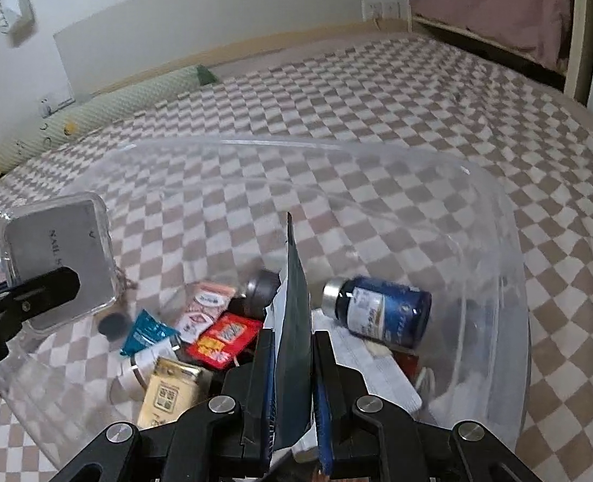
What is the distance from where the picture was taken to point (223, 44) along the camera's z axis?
105.3 centimetres

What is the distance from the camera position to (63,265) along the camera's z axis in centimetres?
15.0

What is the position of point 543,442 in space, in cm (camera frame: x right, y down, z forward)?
(22.8, 18.1, 19.9)

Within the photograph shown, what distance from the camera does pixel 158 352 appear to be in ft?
0.999

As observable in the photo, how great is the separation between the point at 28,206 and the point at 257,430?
16.0 cm

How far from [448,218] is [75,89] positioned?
128.4cm

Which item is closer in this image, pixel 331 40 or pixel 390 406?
pixel 390 406

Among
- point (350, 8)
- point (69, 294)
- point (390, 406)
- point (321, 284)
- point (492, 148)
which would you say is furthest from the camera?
point (350, 8)

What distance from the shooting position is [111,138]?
0.875m

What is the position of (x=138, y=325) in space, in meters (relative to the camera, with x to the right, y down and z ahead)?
(-0.191, 0.101, 0.360)

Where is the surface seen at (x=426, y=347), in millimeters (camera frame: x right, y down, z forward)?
(132, 107, 307)

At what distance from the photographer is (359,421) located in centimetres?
7.2

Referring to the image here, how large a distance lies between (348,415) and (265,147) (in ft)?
0.745

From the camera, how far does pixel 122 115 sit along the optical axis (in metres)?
0.959

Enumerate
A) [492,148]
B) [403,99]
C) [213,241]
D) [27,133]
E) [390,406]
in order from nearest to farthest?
[390,406] < [213,241] < [492,148] < [403,99] < [27,133]

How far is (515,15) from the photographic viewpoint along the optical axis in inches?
25.33

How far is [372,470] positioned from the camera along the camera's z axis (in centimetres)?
6.3

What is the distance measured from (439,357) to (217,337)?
224mm

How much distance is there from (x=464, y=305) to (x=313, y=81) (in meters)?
0.767

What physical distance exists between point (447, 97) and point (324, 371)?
808 mm

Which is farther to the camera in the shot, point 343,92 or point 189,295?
point 343,92

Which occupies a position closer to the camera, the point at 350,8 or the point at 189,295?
the point at 189,295

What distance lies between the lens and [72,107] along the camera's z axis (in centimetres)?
96.8
